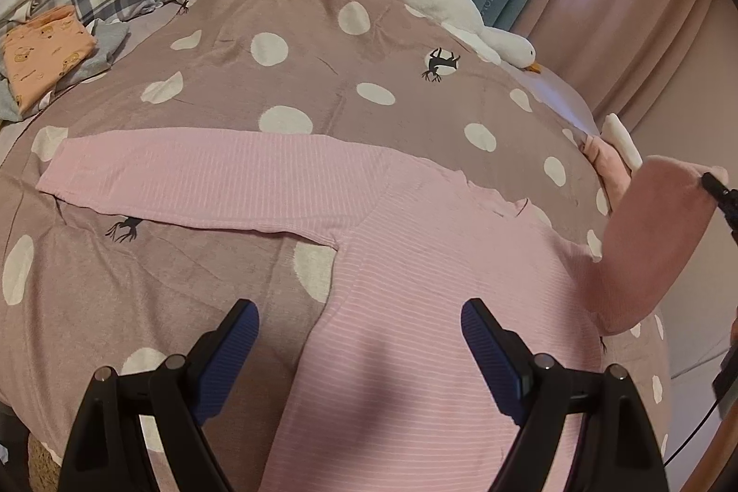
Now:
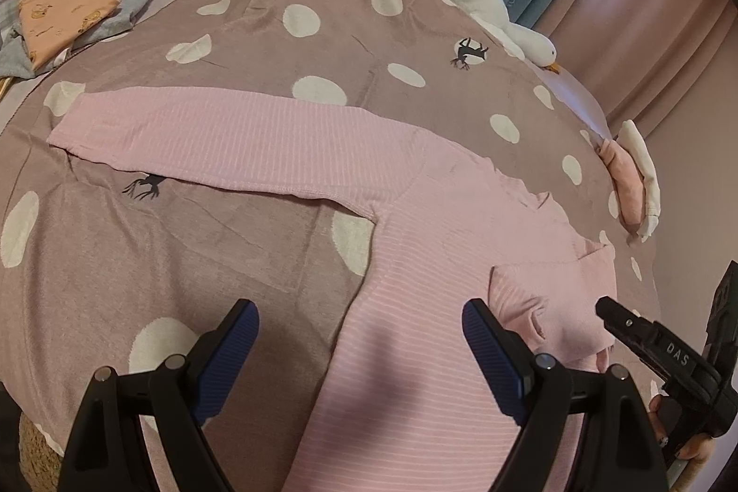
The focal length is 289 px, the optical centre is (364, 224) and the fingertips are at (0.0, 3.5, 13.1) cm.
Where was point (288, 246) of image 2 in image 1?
[253, 279]
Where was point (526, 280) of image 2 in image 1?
[499, 291]
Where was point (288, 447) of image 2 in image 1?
[258, 462]
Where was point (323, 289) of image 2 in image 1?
[285, 317]
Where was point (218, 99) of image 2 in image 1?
[188, 138]
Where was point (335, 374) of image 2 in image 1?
[297, 395]
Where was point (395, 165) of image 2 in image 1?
[357, 190]
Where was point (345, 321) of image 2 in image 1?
[305, 347]
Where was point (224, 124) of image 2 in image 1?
[193, 163]
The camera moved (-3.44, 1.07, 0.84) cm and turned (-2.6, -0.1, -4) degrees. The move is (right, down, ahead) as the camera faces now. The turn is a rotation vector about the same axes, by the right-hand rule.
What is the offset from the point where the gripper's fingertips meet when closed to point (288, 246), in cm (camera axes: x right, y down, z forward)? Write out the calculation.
In image 1: (253, 279)
Lens distortion: too large to triangulate
Estimated depth: about 20.2 cm
Right of the camera = (x - centre x) * depth / focal length = (288 - 364) * 20.2 / 289 = -5.3 cm
Down from the camera = (y - centre y) * depth / focal length = (246 - 224) * 20.2 / 289 = 1.5 cm
From the fingertips = (right, down, depth) - fingertips = (-5.3, 1.5, 20.2) - (0.0, 3.5, 13.1) = (-5.3, -2.0, 7.1) cm
Between the fingers? no
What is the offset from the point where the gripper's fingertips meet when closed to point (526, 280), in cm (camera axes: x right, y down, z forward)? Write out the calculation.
In image 1: (499, 291)
Lens distortion: too large to triangulate
Estimated depth: about 27.7 cm
Right of the camera: about 17.7 cm
Down from the camera: about 6.1 cm
From the fingertips = (right, down, depth) - fingertips = (17.7, 6.1, 27.7) - (0.0, 3.5, 13.1) = (17.7, 2.6, 14.6) cm
Between the fingers? no
